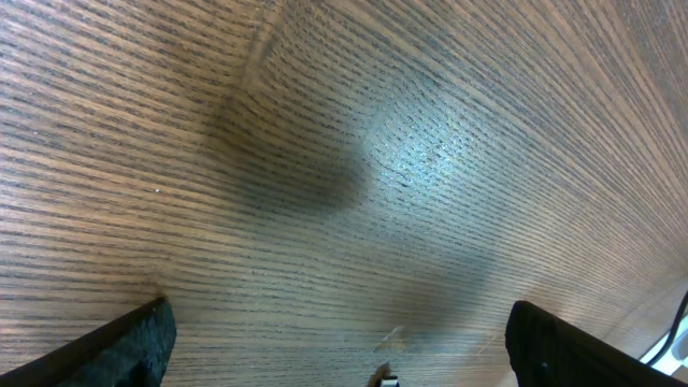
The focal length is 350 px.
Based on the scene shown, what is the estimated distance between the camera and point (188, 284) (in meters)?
0.10

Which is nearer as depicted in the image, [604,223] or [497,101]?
[497,101]

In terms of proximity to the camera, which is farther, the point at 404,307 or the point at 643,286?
the point at 643,286

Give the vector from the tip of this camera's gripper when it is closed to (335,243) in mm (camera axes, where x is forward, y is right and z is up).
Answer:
(18, -2, 18)

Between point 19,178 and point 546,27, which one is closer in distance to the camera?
point 19,178

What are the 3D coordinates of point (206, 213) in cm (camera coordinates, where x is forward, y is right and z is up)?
(8.9, -3.5, -0.5)

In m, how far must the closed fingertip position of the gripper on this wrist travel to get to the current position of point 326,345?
0.05

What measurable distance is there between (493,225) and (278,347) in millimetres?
99

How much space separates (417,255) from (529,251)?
73 mm

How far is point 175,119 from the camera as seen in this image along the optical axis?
0.246 feet

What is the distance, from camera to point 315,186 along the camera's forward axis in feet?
0.32

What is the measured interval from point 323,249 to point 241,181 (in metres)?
0.04

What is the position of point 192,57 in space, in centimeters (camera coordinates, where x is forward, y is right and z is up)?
(7.1, -3.1, 2.8)

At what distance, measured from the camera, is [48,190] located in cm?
7.2

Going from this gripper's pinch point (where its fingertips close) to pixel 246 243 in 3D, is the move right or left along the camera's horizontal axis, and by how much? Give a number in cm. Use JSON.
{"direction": "left", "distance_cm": 2.7}

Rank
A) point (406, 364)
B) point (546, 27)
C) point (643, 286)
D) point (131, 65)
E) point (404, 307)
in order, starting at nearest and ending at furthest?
point (131, 65) < point (546, 27) < point (404, 307) < point (406, 364) < point (643, 286)

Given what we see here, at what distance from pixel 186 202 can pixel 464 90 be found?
0.276 feet

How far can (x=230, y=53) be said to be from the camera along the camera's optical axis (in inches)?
2.87

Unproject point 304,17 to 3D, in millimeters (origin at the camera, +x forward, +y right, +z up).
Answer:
(76, -9, 39)

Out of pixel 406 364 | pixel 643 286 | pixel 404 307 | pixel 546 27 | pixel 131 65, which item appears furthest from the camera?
pixel 643 286

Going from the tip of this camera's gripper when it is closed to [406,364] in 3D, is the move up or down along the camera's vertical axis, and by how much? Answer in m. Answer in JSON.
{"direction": "down", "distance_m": 0.053}

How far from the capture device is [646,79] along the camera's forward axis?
14.0cm

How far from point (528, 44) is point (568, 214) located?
0.328ft

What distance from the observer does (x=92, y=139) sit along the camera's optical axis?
2.77 inches

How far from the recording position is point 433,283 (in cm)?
14.9

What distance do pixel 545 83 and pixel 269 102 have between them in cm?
9.4

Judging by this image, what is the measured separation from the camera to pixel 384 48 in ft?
0.28
